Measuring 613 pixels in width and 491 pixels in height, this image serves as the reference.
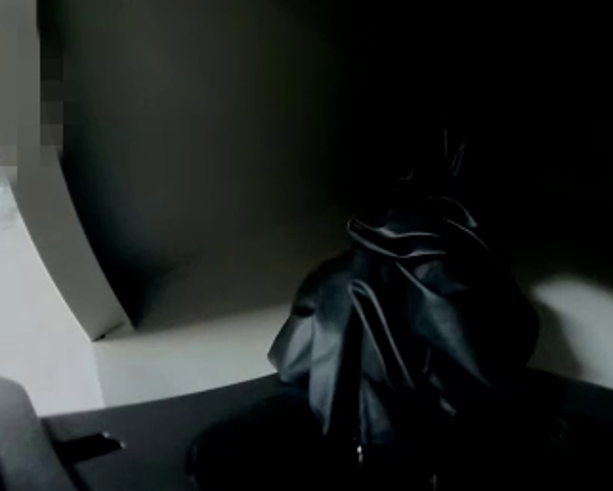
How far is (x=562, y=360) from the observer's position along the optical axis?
99 millimetres

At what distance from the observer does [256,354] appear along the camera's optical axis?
134 mm

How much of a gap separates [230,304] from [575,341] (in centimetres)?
18.4

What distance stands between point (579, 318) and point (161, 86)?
250 mm

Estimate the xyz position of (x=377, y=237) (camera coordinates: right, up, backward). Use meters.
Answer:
(0.025, 0.003, -0.102)

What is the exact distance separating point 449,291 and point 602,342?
11.2 centimetres

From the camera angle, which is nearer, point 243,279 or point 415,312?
point 415,312

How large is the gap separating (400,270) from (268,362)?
74mm

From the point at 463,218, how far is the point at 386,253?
0.033 m

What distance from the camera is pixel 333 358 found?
0.092 meters

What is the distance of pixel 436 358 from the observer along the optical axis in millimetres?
82

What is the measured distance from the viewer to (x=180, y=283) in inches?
6.94

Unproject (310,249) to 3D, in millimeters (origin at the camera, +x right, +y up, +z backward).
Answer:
(2, -2, -191)

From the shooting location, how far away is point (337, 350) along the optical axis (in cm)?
9.2

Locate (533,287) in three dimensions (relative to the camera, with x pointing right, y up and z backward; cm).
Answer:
(13.6, -3.1, -14.0)

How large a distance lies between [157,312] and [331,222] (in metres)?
0.122

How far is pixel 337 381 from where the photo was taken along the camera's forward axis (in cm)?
9.0

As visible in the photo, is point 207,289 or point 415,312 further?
point 207,289

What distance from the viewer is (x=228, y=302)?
16.1cm

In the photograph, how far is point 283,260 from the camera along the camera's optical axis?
18.5 cm
